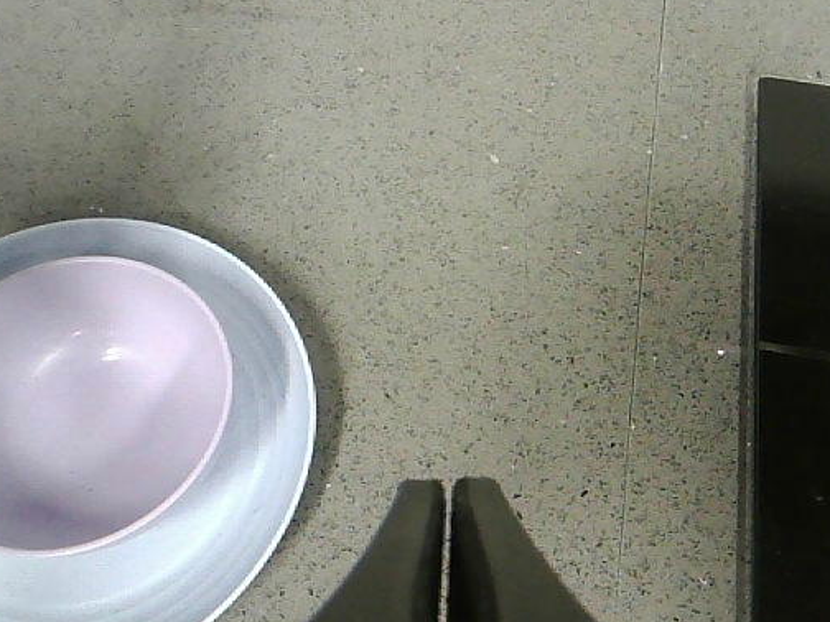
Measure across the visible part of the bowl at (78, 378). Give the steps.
Real span ≈ 13.2 cm
Edges: (78, 257), (78, 550)
Span in the image = 550 − 257 = 293 px
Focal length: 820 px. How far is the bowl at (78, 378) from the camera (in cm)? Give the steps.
Depth = focal length × real span / span in the image = 820 × 13.2 / 293 = 36.9 cm
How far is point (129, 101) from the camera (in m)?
0.49
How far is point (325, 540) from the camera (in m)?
0.37
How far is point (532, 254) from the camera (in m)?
0.45
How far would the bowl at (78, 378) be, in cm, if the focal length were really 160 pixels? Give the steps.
Depth = focal length × real span / span in the image = 160 × 13.2 / 293 = 7.2 cm
